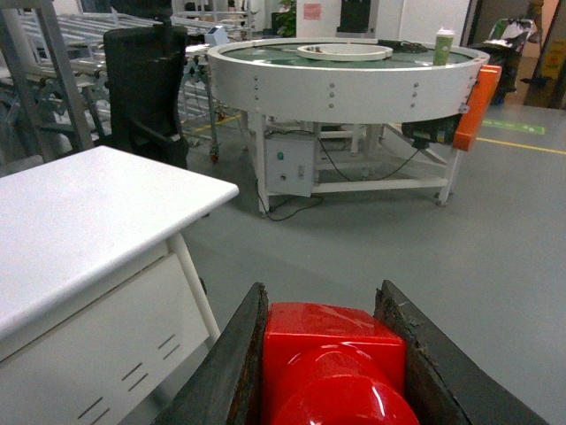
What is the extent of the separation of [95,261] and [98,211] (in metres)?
0.164

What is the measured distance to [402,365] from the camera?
7.2 centimetres

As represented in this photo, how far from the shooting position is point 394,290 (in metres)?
0.095

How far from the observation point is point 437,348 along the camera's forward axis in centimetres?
7.2

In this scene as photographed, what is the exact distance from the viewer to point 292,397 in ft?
0.214

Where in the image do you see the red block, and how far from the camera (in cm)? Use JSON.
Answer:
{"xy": [335, 350], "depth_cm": 7.5}

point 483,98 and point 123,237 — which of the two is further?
point 483,98

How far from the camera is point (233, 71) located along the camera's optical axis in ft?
5.796

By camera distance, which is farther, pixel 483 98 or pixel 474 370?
pixel 483 98

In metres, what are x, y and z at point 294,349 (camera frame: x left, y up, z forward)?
(-0.001, -0.028, 0.077)

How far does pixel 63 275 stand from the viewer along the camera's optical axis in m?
0.506

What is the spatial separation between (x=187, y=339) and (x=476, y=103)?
1.781 metres

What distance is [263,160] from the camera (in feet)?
6.219

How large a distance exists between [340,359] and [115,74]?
1.480 m

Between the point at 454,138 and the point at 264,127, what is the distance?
3.282 feet

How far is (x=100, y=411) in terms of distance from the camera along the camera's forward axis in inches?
27.55

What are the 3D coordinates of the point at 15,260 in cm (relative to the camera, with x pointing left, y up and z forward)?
(41.2, -6.0, 53.6)

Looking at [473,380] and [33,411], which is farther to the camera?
[33,411]
